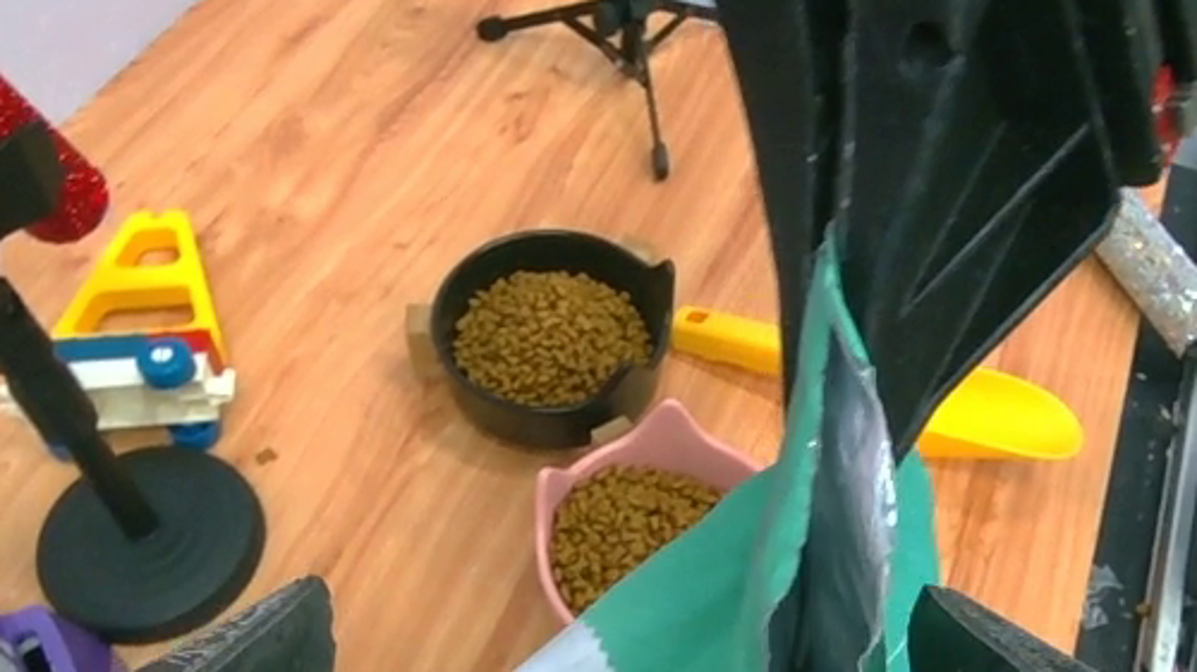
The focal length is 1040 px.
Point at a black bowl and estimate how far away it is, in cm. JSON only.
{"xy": [551, 429], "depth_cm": 54.0}
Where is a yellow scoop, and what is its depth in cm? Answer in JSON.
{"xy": [997, 422], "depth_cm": 53.4}
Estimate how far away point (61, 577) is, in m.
0.502
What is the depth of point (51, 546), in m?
0.510
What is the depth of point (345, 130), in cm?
70.3
